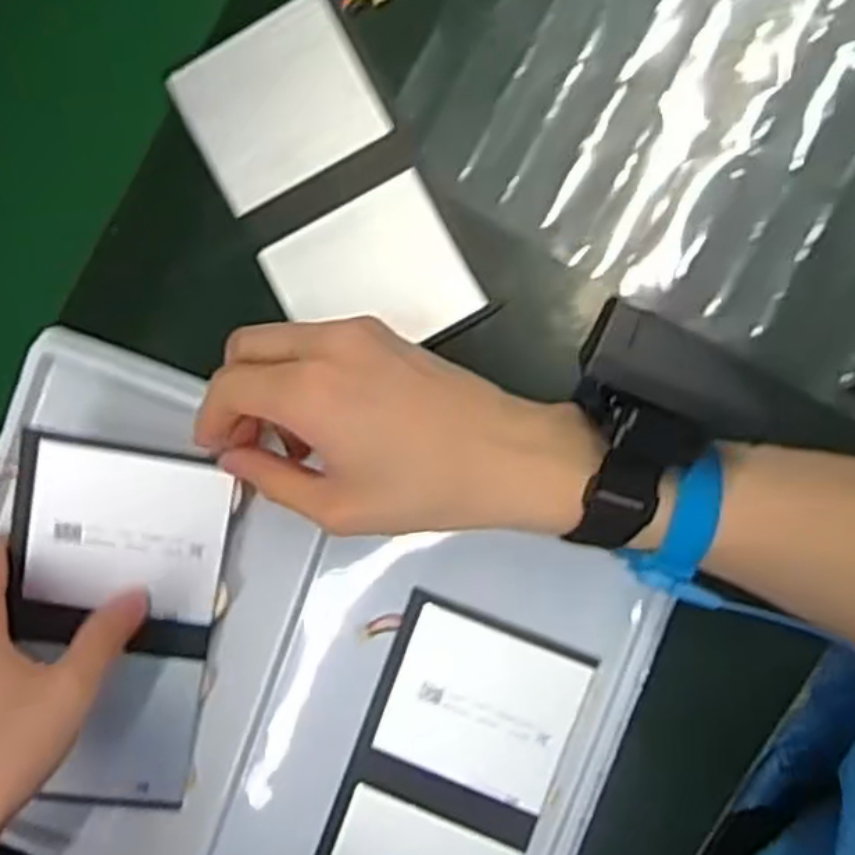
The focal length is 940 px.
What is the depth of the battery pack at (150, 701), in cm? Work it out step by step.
Endpoints: (131, 446), (75, 801)
Real span: about 16.3 cm
Apparent span = sqrt((131 - 75)^2 + (801 - 446)^2) = 359 px
Depth = focal length * real span / apparent span = 940 * 16.3 / 359 = 42.7 cm
